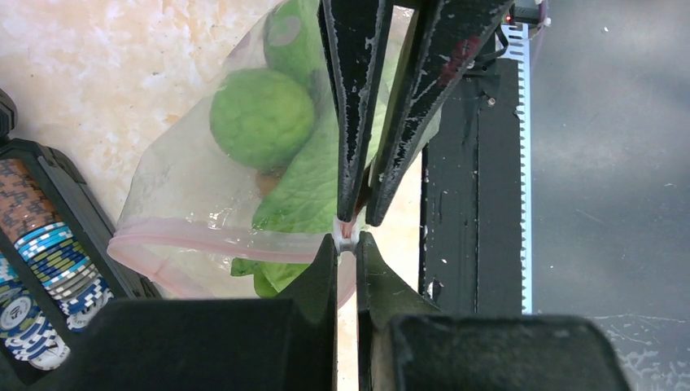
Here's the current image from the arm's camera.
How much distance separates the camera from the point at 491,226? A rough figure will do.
approx. 403 millimetres
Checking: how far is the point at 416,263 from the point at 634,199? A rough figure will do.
approx. 286 millimetres
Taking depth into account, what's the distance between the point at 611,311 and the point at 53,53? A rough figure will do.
approx. 689 millimetres
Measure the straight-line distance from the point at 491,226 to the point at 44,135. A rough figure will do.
approx. 492 millimetres
